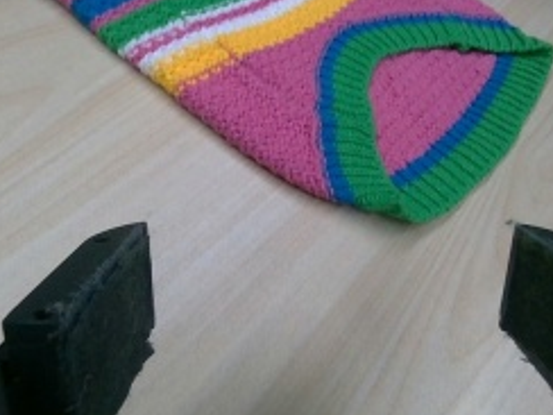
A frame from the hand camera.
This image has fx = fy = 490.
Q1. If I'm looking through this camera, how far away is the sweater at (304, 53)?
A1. 21.1 cm

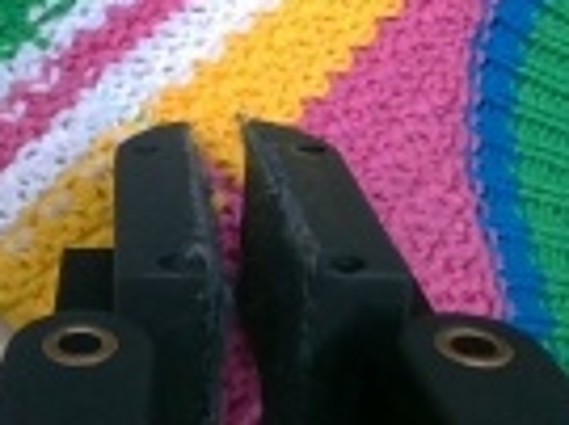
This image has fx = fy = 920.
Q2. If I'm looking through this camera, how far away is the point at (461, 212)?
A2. 10.6 cm

